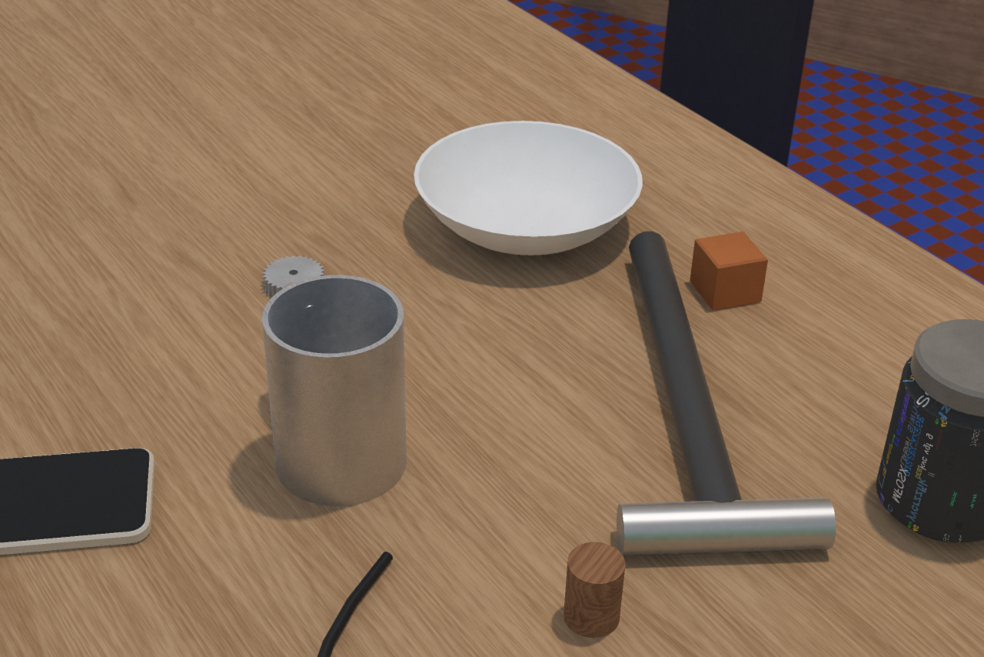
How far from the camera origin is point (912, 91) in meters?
3.11

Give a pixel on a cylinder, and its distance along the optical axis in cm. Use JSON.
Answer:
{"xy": [593, 589], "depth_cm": 68.0}

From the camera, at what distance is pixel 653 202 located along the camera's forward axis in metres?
1.03

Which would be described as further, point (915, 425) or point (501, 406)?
point (501, 406)

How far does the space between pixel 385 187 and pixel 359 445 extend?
1.107ft

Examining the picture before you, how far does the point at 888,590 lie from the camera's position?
28.74 inches

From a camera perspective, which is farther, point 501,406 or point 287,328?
point 501,406

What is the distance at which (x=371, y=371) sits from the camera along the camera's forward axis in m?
0.73

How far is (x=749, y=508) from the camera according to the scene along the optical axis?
2.422 ft

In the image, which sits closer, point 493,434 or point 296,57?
point 493,434

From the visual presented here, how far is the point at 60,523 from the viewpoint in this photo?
745 millimetres

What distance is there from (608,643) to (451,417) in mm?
189

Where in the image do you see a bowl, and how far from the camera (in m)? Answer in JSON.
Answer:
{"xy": [527, 185], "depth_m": 1.039}

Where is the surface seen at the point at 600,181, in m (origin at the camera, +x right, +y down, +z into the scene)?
(0.078, -0.105, 1.020)

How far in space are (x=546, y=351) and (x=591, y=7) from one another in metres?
2.67

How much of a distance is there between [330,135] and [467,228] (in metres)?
0.22

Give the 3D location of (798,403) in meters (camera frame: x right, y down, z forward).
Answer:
(0.183, 0.045, 0.851)

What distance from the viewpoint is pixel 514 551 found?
0.75m

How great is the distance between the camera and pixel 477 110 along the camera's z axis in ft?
3.75
